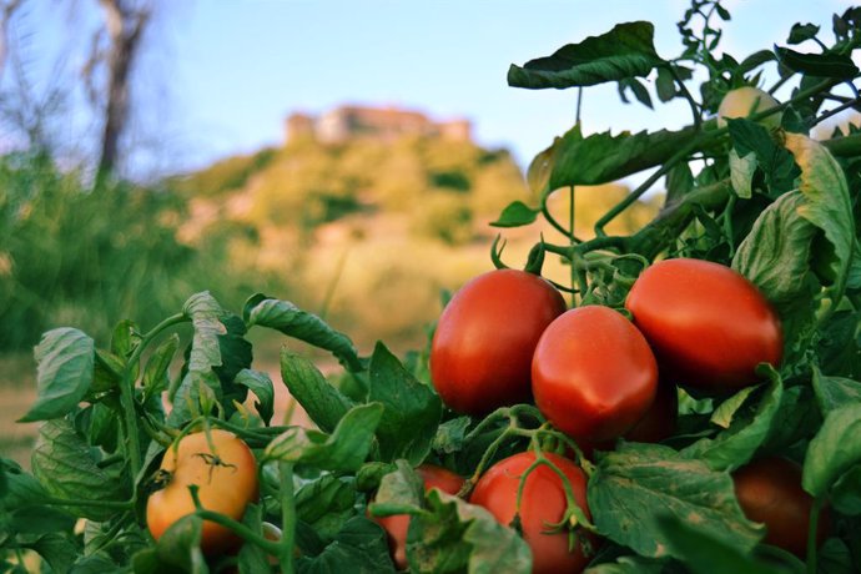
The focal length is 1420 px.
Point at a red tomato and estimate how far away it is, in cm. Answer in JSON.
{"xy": [705, 323], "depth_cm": 66.1}
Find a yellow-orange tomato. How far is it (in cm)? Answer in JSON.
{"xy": [212, 483], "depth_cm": 61.8}
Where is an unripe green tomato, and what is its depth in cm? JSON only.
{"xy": [748, 106], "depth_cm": 86.2}
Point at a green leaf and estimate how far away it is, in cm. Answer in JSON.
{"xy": [660, 494], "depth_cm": 62.3}
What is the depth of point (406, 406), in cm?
68.7
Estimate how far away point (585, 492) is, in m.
0.64
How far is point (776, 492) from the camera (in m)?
0.65
